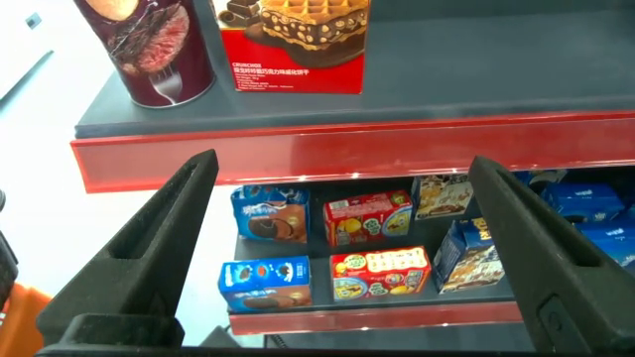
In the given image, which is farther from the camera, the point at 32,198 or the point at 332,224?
the point at 32,198

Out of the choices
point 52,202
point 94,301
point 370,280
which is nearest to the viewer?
point 94,301

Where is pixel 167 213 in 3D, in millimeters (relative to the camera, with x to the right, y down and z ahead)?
(-43, 9, 93)

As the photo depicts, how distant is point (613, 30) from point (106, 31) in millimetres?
404

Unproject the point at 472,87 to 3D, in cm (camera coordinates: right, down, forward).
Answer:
(11.1, -6.8, 23.2)

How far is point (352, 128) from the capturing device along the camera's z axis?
21.1 cm

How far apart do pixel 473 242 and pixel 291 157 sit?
12.29 inches

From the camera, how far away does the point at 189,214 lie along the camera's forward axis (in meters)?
0.10

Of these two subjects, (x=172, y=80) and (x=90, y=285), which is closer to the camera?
(x=90, y=285)

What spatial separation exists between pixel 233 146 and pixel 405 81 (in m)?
0.13

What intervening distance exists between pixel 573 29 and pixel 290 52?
10.56 inches

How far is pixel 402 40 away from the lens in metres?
0.28

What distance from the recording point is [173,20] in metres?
0.19

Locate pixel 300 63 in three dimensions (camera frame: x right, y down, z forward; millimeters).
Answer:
(-11, -78, 212)

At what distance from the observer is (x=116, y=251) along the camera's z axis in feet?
0.26

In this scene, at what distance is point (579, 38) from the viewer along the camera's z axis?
0.28m

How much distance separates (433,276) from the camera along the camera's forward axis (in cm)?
52.2

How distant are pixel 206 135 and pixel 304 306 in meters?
0.36

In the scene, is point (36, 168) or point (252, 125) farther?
point (36, 168)

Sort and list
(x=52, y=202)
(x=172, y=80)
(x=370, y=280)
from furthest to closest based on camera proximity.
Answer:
(x=52, y=202)
(x=370, y=280)
(x=172, y=80)

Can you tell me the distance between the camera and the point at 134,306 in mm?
71

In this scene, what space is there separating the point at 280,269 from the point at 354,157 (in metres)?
0.29

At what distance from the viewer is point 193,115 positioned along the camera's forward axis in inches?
8.53
